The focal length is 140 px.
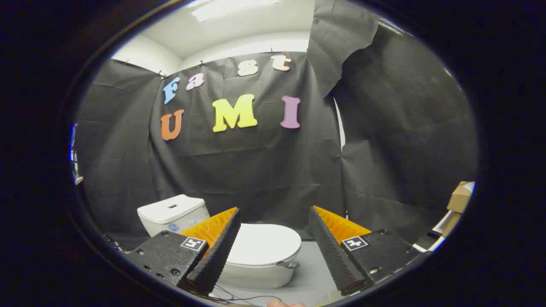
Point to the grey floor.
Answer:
(311, 277)

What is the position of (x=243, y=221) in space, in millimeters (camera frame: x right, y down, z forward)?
(-314, 717, 1135)

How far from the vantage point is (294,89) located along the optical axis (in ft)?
3.501

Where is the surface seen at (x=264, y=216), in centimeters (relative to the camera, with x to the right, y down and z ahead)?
(-11.6, 63.9, 114.2)

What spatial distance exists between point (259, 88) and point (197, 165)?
969mm

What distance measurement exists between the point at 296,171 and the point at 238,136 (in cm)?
58.2

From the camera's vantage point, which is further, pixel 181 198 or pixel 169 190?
pixel 169 190

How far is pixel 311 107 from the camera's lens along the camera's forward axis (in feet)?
3.467

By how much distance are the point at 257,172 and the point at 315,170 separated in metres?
0.472

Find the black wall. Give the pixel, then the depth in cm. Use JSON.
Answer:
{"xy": [264, 170], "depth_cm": 111.8}

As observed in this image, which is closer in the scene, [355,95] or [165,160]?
[355,95]

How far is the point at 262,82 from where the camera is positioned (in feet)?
3.497

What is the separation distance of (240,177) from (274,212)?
1.583ft

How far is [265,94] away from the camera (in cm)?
107.1

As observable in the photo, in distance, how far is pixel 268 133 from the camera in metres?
1.100

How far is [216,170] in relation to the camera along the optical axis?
3.614 ft

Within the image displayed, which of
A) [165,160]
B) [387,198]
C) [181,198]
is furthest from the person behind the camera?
[165,160]

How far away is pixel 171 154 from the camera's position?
106.6cm

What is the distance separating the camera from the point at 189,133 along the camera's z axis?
42.12 inches
